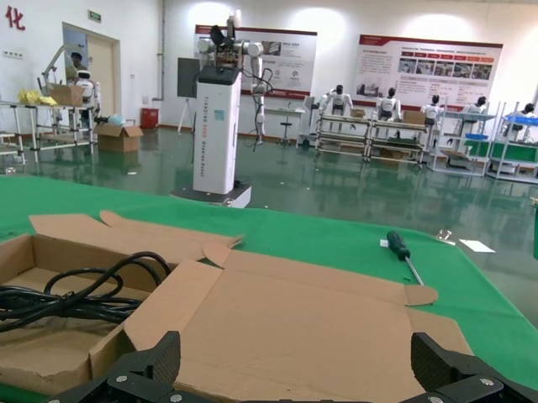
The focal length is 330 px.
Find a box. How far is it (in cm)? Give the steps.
Location: (118, 138)
Endpoints: (98, 136), (138, 140)
Span in the image = √((138 − 98)² + (140 − 136)²) = 40 px
Real span ≈ 60.6 cm
Distance = focal length × real span ÷ span in the image = 330 × 60.6 ÷ 40 = 499.9 cm
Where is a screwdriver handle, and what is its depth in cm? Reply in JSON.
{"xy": [397, 243], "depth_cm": 65.0}
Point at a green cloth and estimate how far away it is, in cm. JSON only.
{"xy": [498, 332], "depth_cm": 44.3}
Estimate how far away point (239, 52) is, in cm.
256.3
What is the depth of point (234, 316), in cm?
34.3
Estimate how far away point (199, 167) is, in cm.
260.1
